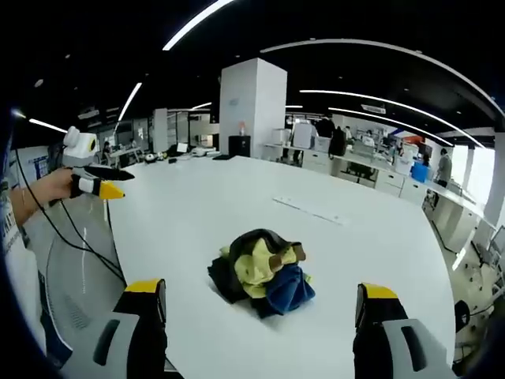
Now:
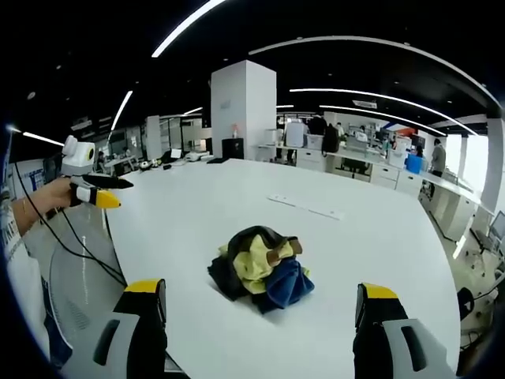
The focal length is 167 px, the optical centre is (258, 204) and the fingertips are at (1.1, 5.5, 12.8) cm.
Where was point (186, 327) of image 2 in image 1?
[184, 328]
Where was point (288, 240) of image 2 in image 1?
[292, 245]
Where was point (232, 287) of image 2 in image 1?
[232, 290]
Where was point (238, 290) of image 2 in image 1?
[238, 293]
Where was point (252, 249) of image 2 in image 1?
[254, 253]
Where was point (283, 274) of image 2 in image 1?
[285, 280]
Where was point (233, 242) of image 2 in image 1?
[235, 244]
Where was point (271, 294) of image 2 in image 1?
[271, 300]
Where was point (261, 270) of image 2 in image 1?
[263, 275]
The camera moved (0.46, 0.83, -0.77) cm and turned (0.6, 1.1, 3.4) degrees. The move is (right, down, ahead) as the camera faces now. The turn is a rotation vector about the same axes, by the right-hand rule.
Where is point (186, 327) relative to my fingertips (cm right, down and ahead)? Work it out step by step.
Match in image 1: (184, 328)
Lens distortion: too large to triangulate
Depth ≈ 20.2 cm
Right of the camera ≈ -11.9 cm
Down from the camera ≈ 20.3 cm
From the fingertips = (right, down, depth) - fingertips = (-11.9, 20.3, 20.2) - (1.1, 5.5, 12.8) = (-13.0, 14.8, 7.4) cm
If I closed now, would that point be between the fingertips? no
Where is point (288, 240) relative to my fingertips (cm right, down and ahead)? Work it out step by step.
Match in image 1: (292, 245)
Lens distortion: small
Without the rotation = (292, 245) rotated by (-0.6, -1.1, -3.4) degrees = (291, 245)
Disparity in y = 245 - 240 = 5 px, too small to triangulate
Depth ≈ 28.9 cm
Right of the camera ≈ 5.3 cm
Down from the camera ≈ 6.4 cm
From the fingertips = (right, down, depth) - fingertips = (5.3, 6.4, 28.9) - (1.1, 5.5, 12.8) = (4.2, 0.9, 16.1) cm
If I closed now, would that point be between the fingertips? no
